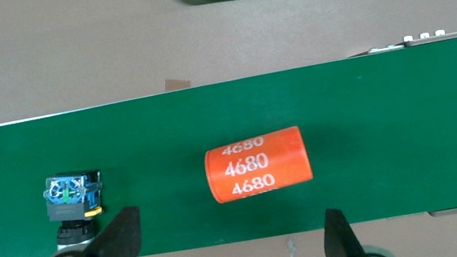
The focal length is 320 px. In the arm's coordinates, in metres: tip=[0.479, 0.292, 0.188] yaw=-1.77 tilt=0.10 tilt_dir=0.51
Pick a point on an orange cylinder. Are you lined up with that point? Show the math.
Orange cylinder: pixel (256, 164)
Going straight down, the gripper lands at: (243, 190)
Gap right in the image: about 0.009 m
Gap up in the image: about 0.017 m
Image right, in the arm's axes = (cos(yaw), sin(yaw)) = (cos(-1.77), sin(-1.77)) = (-0.198, -0.980)
Image up, in the arm's axes = (-sin(yaw), cos(yaw)) = (0.980, -0.198)
Move = gap right * image right + gap up * image up = 0.009 * (-0.198, -0.980) + 0.017 * (0.980, -0.198) = (0.015, -0.012) m
Goal = tip + move = (0.479, 0.292) + (0.015, -0.012) = (0.494, 0.280) m
Length of the move = sqrt(0.015^2 + (-0.012)^2) = 0.019 m
Lined up (within 0.02 m)? 0.019 < 0.02, so yes
